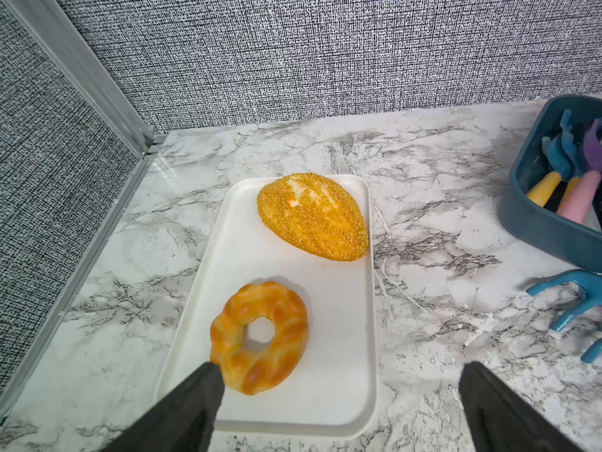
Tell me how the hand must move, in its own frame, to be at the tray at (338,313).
right 0.3cm; down 11.8cm; forward 15.1cm

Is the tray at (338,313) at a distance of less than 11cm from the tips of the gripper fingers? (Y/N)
N

